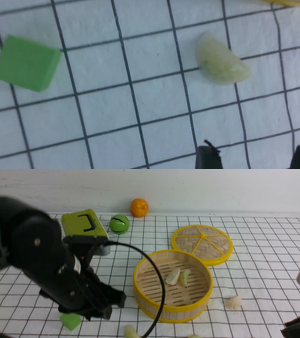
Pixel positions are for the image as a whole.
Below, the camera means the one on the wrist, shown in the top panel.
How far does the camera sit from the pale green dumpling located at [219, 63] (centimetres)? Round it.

27 centimetres

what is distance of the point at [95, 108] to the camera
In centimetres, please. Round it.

25 centimetres

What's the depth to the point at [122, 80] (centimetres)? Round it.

26 centimetres

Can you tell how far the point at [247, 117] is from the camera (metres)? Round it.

0.28 metres

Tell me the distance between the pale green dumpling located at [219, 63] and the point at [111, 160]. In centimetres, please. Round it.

14 centimetres

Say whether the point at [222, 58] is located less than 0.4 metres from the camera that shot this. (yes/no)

yes

